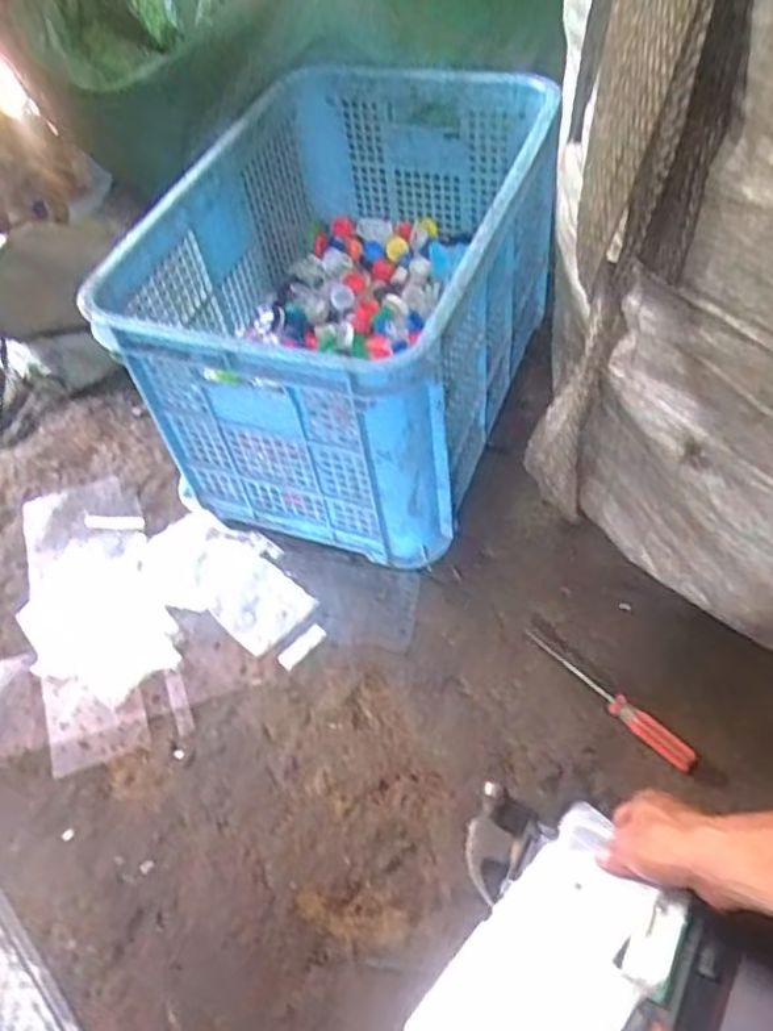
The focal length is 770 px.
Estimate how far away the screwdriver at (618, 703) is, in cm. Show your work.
Edges: (526, 632), (694, 766)
Real size parallel to the image plane ≈ 21.1 cm
Size in the image = √((694 - 526)² + (766 - 632)²) = 215 px
Distance = focal length × real size / size in the image = 770 × 21.1 / 215 = 75.6 cm
